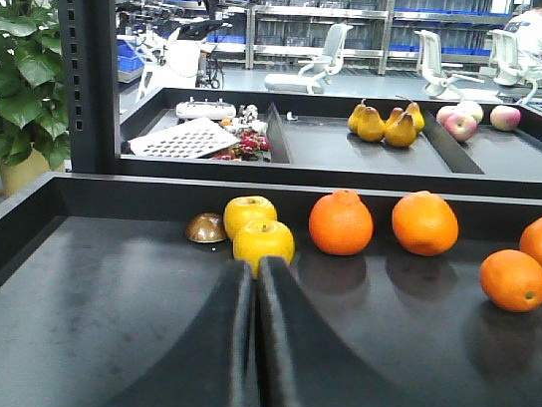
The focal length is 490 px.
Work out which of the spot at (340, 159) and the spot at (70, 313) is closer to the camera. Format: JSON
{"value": "spot at (70, 313)"}
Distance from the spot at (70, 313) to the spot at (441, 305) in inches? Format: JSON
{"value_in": 18.1}
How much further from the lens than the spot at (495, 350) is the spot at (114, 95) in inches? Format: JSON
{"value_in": 9.7}
